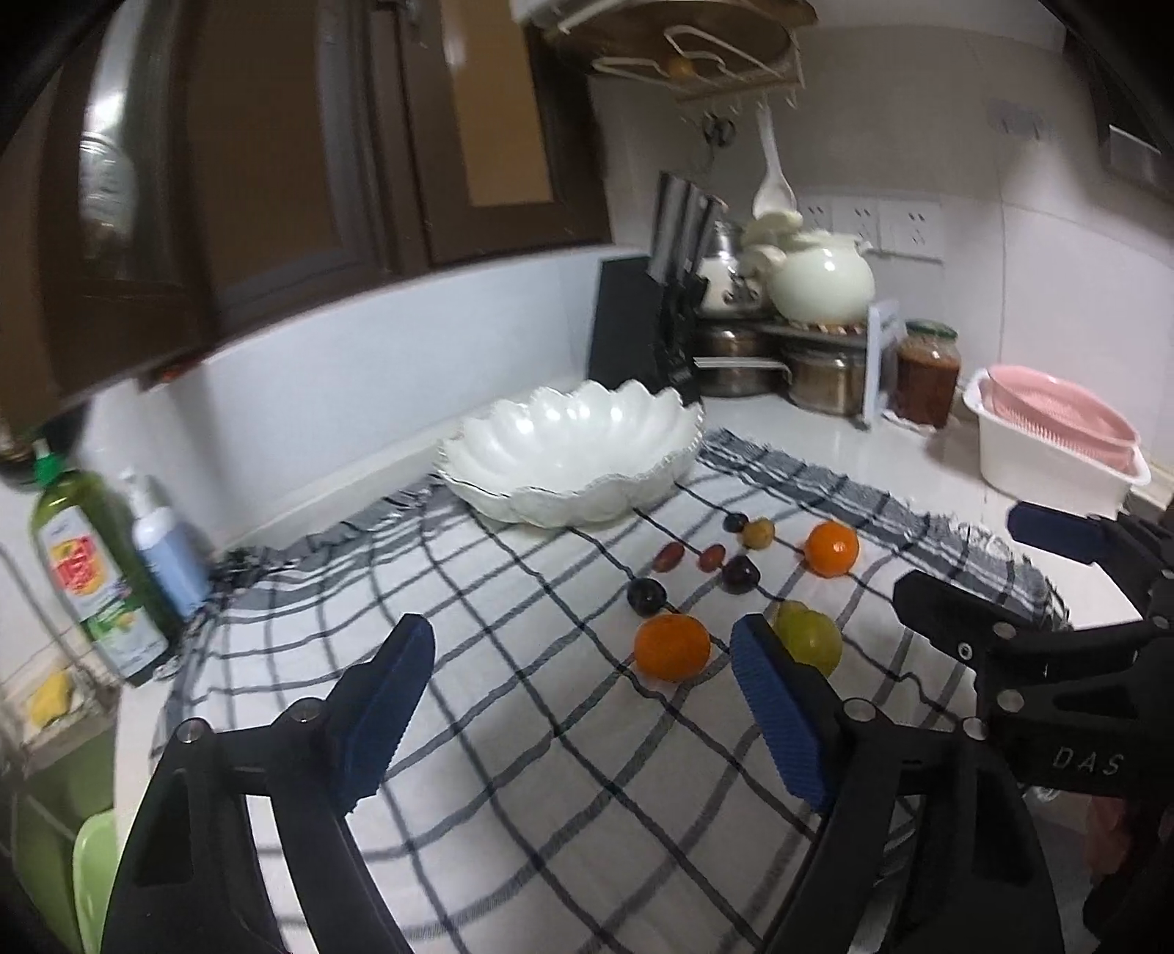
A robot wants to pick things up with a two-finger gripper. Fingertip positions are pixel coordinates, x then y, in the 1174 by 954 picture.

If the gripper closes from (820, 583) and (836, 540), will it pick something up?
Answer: Yes

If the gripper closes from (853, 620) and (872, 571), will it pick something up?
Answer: No

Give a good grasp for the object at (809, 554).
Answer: [[790, 568], [867, 552]]

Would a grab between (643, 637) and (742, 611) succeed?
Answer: No

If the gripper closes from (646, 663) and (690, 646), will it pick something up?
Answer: No

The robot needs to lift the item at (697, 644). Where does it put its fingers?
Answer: [[621, 699], [720, 627]]

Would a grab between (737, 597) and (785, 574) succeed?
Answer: No

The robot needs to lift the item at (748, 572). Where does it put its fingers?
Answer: [[708, 580], [772, 586]]

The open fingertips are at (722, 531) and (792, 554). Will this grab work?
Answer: Yes

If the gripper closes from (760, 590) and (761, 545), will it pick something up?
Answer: No

